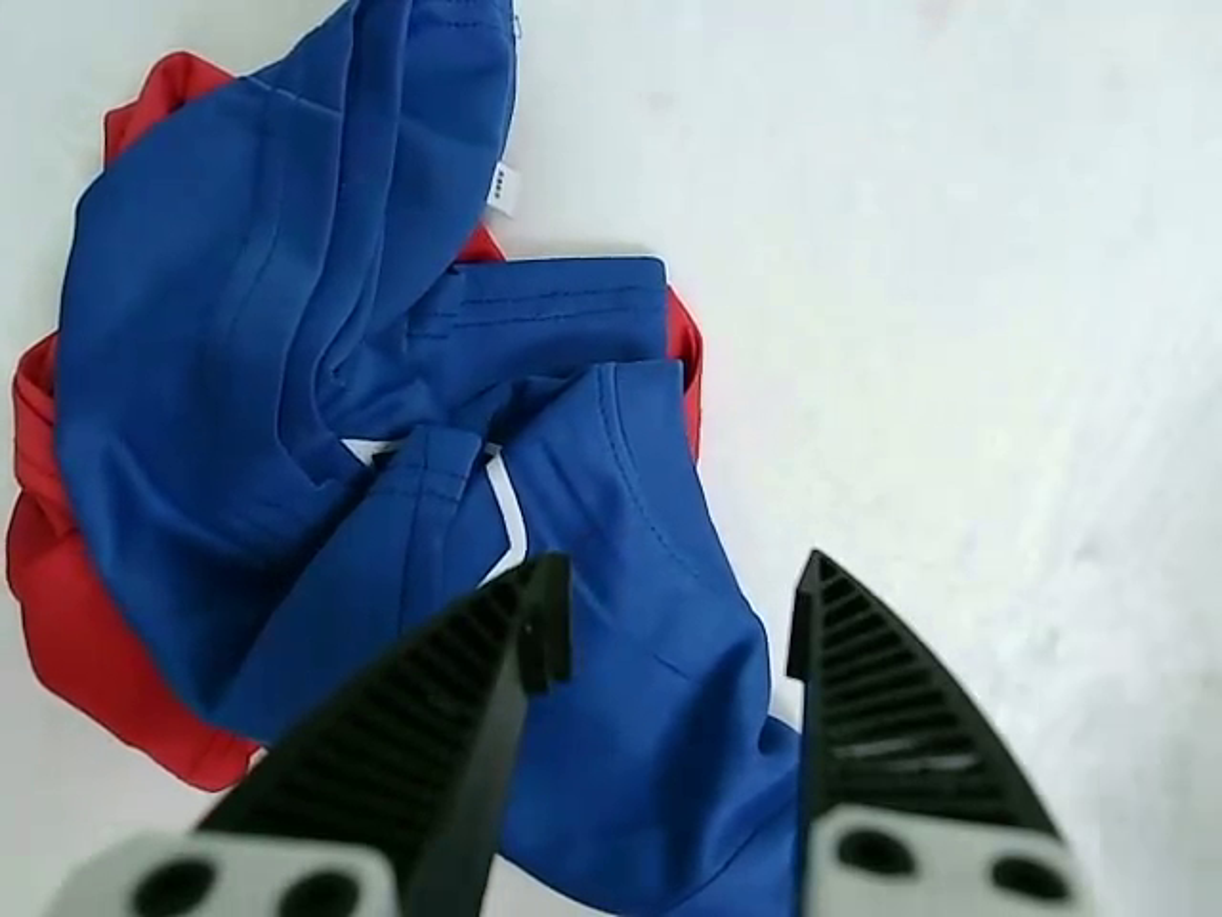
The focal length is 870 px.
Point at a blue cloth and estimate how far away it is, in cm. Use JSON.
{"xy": [289, 383], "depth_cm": 18.8}
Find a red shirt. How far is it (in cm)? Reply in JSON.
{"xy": [77, 595], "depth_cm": 21.3}
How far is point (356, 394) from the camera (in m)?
0.202
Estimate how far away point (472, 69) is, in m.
0.233
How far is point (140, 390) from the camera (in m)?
0.198
